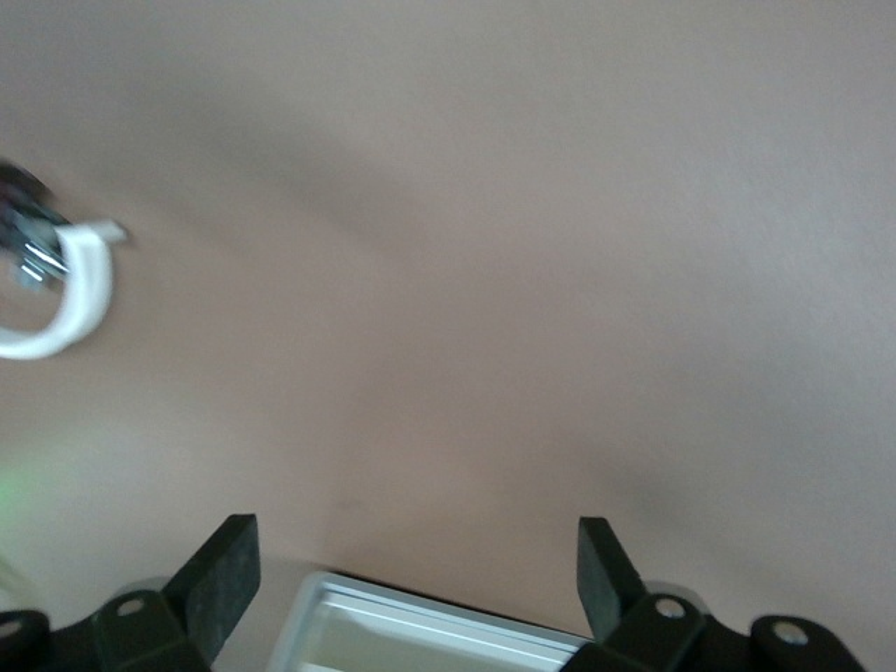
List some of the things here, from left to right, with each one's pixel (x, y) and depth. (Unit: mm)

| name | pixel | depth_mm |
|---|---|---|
| white tape roll | [87, 293] | 375 |
| clear plastic container | [336, 623] | 453 |

